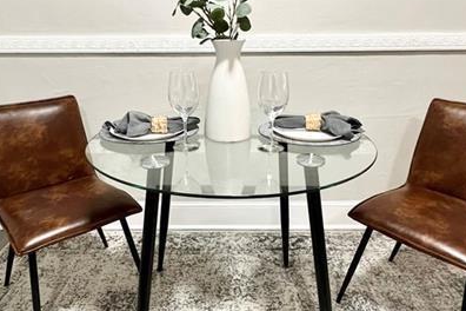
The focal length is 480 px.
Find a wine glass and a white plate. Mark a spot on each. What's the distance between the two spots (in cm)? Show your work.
Wine glass: at (272, 101), depth ≈ 133.3 cm
White plate: at (304, 141), depth ≈ 130.4 cm
Gap in the image plane ≈ 14.0 cm
Depth gap = 133.3 - 130.4 = 2.9 cm
Distance = √(gap in the image plane² + depth gap²) = √(14.0² + 2.9²) = 14.3 cm
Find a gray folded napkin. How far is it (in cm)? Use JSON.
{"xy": [145, 124], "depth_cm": 139.4}
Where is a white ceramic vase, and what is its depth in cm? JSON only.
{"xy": [227, 94], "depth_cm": 129.2}
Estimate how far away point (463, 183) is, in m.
1.447
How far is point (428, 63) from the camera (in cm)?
176.1
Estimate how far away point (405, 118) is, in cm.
182.9
